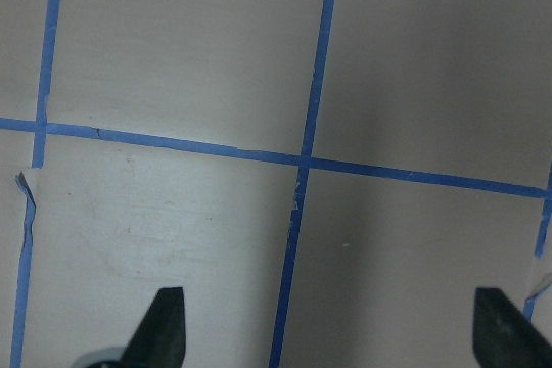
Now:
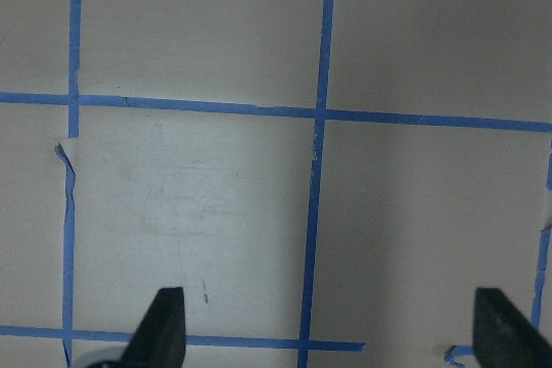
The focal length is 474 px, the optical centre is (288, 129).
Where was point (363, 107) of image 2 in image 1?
[350, 158]
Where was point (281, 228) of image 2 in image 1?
[254, 279]
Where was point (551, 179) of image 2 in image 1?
[540, 247]
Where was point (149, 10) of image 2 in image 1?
[131, 38]
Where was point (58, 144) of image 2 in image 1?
[20, 173]
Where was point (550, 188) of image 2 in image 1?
[538, 256]
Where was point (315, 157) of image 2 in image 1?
[295, 207]
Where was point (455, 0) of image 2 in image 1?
[455, 54]
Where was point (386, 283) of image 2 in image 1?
[360, 344]
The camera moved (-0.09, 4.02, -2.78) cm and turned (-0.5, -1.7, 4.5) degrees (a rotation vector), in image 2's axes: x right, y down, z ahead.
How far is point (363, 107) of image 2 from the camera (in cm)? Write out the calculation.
Match in image 1: (350, 158)
Lens distortion: small
Corrected for the turn = (350, 158) rotated by (0.5, 1.7, -4.5) degrees = (366, 148)
Disparity in y = 148 - 107 = 41 px
Pixels from centre = 148 - 129 = 19 px
Depth = (focal length * move down - pixels from centre * move ahead) / disparity = (474 * 4.02 - 19 * (-2.78)) / 41 = (1905.48 - (-52.82)) / 41 = 1958.3 / 41 = 47.8 cm
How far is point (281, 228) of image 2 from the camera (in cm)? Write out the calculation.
Match in image 1: (254, 279)
Lens distortion: small
Corrected for the turn = (254, 279) rotated by (0.5, 1.7, -4.5) degrees = (280, 276)
Disparity in y = 276 - 228 = 48 px
Pixels from centre = 276 - 129 = 147 px
Depth = (focal length * move down - pixels from centre * move ahead) / disparity = (474 * 4.02 - 147 * (-2.78)) / 48 = (1905.48 - (-408.66)) / 48 = 2314.14 / 48 = 48.2 cm
